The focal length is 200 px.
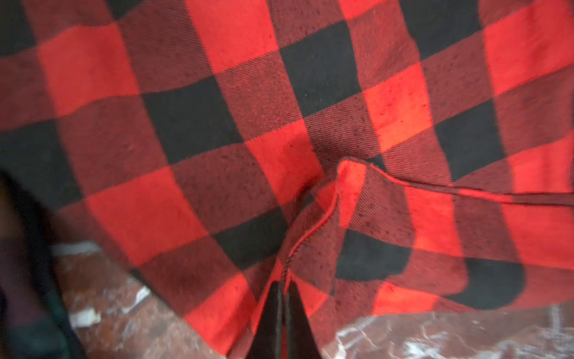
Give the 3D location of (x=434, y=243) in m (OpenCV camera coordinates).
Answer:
(0.093, 0.038, 0.125)

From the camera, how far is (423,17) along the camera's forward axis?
0.395 feet

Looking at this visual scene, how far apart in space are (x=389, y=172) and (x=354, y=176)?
3.8 centimetres

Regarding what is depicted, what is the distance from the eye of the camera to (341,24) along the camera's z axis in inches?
4.56

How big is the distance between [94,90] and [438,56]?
19.5 centimetres

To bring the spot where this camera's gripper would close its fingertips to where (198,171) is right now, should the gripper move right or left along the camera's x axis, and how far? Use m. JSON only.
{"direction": "left", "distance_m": 0.051}

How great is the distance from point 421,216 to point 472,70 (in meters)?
0.090

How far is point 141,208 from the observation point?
0.115 metres

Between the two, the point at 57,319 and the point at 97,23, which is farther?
the point at 57,319

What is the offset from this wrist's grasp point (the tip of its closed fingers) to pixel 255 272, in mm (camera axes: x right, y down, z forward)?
(-19, 8, 41)

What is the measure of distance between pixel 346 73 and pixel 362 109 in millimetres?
23

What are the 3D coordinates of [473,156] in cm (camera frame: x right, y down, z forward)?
(12.6, -1.4, 13.5)

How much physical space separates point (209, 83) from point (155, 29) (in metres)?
0.035

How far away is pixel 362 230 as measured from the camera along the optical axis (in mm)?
117

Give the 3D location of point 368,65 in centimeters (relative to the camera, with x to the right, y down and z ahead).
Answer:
(5.0, -6.4, 12.2)

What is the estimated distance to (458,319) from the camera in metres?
0.157

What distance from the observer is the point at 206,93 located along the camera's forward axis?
114 mm

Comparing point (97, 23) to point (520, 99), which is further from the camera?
point (520, 99)

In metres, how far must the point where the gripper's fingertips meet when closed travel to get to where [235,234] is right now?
0.050

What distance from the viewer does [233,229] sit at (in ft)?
0.417

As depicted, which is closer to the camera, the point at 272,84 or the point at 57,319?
the point at 272,84

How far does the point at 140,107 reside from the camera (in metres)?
0.109

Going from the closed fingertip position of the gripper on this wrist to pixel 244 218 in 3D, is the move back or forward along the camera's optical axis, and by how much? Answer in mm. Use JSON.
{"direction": "forward", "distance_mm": 33}

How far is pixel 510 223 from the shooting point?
135mm
